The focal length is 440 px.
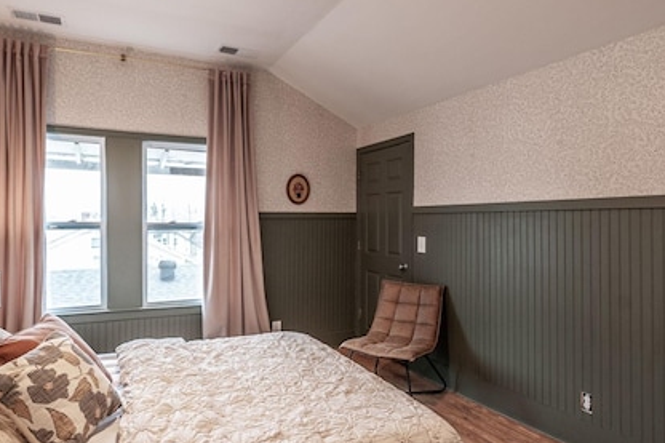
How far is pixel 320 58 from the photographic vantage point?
3737 mm

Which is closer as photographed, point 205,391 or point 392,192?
point 205,391

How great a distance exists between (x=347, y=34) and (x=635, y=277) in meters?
2.39

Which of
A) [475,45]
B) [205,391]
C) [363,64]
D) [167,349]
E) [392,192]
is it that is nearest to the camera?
[205,391]

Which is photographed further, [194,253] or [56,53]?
[194,253]

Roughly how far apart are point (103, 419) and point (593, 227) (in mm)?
2703

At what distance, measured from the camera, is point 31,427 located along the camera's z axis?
4.62 ft

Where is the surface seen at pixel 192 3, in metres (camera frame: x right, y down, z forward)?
(-0.95, -1.46, 2.88)

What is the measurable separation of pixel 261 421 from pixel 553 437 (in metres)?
2.11

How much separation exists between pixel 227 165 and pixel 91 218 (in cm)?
125

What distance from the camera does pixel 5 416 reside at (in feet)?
4.57

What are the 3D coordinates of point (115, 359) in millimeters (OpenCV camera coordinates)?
(-1278, 806, 2486)

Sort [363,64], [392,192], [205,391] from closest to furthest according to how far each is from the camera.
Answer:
1. [205,391]
2. [363,64]
3. [392,192]

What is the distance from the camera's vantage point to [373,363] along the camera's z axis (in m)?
4.17

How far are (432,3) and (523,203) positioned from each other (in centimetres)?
141

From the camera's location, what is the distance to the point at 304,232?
14.6ft

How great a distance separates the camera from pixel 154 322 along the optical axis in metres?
3.77

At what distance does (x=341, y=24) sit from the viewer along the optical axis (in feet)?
10.5

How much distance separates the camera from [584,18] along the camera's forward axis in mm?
2473

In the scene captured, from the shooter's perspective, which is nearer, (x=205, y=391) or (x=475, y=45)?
(x=205, y=391)

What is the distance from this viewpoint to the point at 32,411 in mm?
1425

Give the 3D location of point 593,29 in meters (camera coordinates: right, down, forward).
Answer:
(1.40, -1.04, 2.52)

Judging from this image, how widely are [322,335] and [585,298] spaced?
254 centimetres
